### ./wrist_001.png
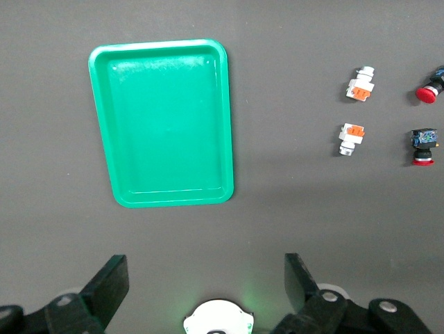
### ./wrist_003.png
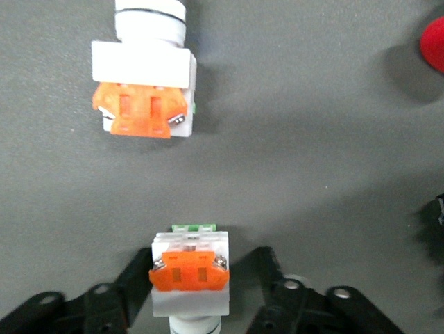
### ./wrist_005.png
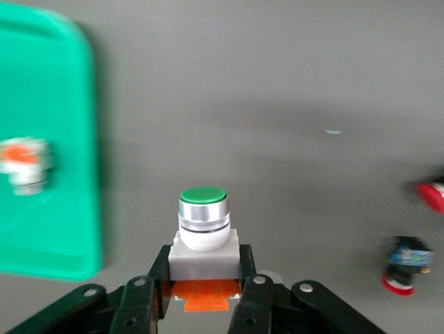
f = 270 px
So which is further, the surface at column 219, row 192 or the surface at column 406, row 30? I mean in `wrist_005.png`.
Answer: That's the surface at column 406, row 30.
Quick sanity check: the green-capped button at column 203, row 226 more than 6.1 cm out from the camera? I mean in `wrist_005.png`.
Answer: yes
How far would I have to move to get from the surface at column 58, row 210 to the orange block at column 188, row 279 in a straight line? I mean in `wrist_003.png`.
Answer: Around 8.2 cm.
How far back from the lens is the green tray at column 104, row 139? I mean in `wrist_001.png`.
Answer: Estimated at 55.2 cm.
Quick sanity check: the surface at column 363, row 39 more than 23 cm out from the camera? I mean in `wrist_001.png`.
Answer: yes
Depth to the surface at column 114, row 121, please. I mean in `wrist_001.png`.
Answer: The depth is 56.2 cm.
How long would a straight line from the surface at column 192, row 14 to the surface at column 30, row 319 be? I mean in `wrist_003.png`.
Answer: I'd say 13.9 cm.
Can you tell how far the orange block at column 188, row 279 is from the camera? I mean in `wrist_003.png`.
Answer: 12.5 cm from the camera.
